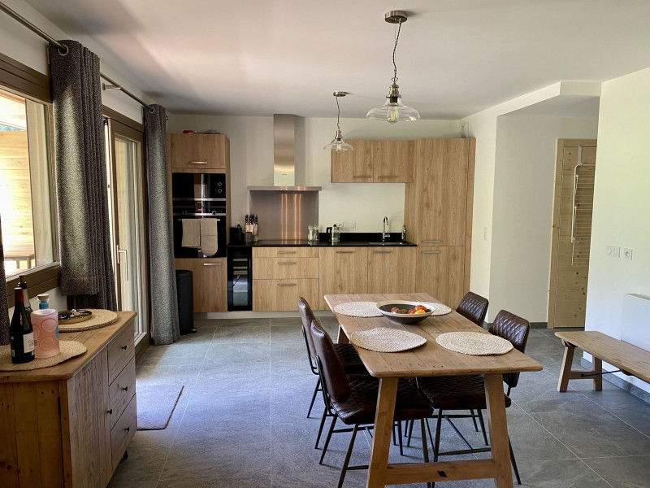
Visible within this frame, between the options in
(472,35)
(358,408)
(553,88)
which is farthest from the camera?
(553,88)

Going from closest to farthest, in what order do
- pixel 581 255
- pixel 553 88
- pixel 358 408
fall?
1. pixel 358 408
2. pixel 553 88
3. pixel 581 255

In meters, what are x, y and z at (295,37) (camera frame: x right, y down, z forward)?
(-0.18, -1.28, 2.96)

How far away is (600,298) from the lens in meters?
4.18

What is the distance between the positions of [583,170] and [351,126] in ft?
9.17

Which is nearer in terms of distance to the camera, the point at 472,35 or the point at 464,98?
the point at 472,35

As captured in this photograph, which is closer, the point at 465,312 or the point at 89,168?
the point at 89,168

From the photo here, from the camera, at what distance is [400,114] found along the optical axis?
8.84ft

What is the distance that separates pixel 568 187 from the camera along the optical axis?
5.43m

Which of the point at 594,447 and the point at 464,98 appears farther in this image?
the point at 464,98

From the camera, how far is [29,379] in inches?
74.2

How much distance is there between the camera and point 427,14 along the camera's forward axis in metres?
2.56

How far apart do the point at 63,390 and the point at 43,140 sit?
1.66m

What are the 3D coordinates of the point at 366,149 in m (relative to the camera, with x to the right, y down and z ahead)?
(0.51, -1.17, 5.90)

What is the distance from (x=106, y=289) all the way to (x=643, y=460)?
3.49 m

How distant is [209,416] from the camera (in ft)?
10.9

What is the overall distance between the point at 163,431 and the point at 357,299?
161 cm

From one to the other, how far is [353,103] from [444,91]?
105 cm

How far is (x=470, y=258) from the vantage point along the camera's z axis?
19.5 ft

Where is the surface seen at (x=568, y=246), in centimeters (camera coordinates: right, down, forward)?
(280, 3, 550)

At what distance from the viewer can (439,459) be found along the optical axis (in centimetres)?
282

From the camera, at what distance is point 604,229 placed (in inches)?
161

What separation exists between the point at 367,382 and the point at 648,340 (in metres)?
2.30
